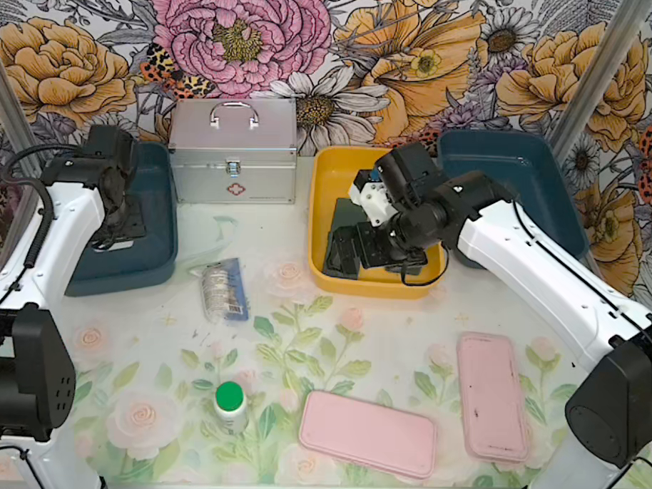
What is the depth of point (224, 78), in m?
1.106
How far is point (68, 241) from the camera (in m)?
0.555
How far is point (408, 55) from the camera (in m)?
1.070
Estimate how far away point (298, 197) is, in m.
1.170
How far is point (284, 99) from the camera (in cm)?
114.6
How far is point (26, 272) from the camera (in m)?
0.514
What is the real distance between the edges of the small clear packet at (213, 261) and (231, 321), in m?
0.122
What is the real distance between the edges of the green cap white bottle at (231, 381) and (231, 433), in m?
0.084
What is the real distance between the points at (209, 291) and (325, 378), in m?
0.256
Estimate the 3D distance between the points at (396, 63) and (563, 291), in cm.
69.4
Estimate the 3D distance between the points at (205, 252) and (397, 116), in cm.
50.9
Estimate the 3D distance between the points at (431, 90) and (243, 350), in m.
0.652
